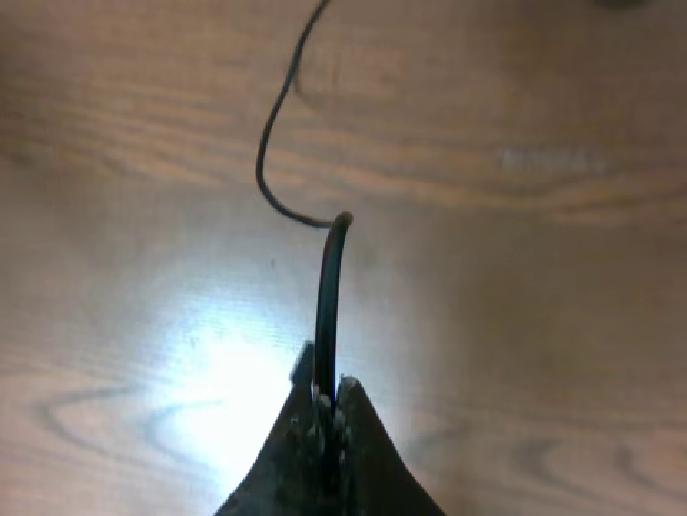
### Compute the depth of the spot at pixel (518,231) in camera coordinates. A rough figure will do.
37 cm

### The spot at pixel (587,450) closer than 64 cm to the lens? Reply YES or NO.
YES

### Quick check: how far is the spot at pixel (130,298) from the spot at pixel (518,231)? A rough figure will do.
32 cm

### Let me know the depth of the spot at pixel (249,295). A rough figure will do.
38 cm

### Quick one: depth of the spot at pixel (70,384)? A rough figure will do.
40 cm

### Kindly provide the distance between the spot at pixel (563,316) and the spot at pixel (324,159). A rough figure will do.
23 cm

